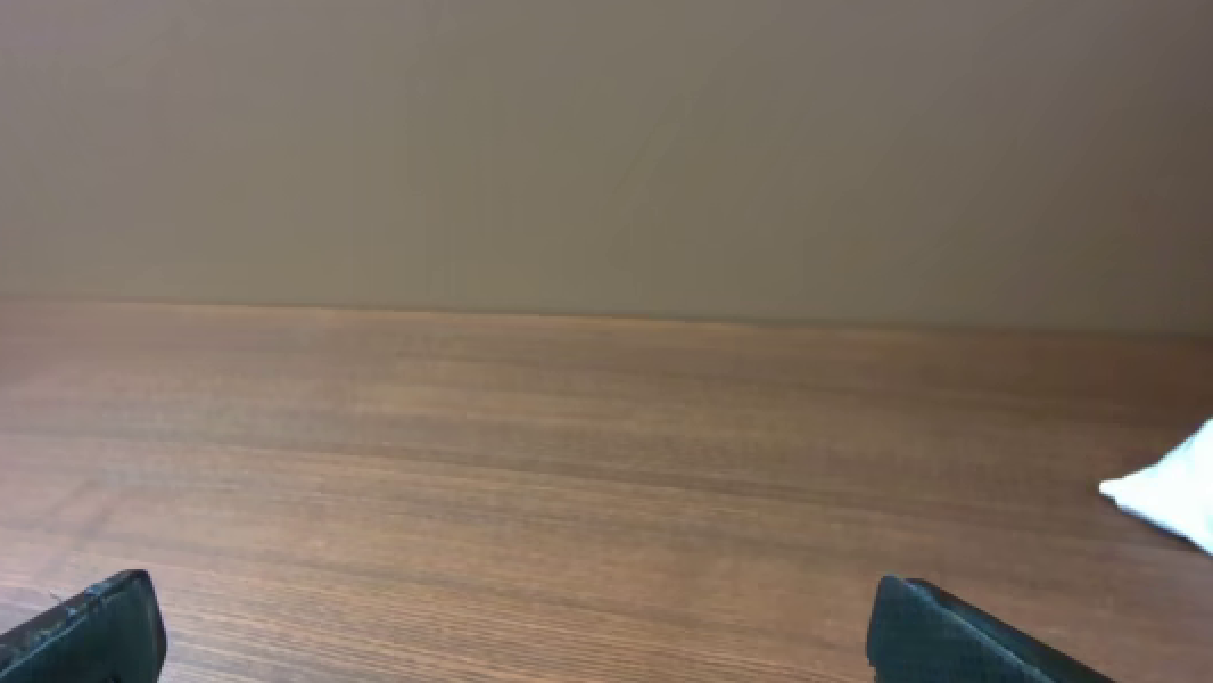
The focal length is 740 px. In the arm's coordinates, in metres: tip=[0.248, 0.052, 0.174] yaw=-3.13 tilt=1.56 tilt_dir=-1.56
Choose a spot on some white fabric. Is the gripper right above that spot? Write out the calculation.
White fabric: at (1200, 492)
Where the gripper would land: below the image
Error right in the image ≈ 0.312 m
Error up in the image ≈ 0.221 m
Image right, in the arm's axes = (cos(yaw), sin(yaw)) = (cos(-3.13), sin(-3.13)) = (-1.000, -0.012)
Image up, in the arm's axes = (-sin(yaw), cos(yaw)) = (0.012, -1.000)
Move = error right × image right + error up × image up = 0.312 × (-1.000, -0.012) + 0.221 × (0.012, -1.000) = (-0.309, -0.225) m
Goal = tip + move = (0.248, 0.052) + (-0.309, -0.225) = (-0.061, -0.173) m
Distance to move = √((-0.309)² + (-0.225)²) = 0.382 m
Lined up (within 0.02 m)? 0.382 ≥ 0.02, so no
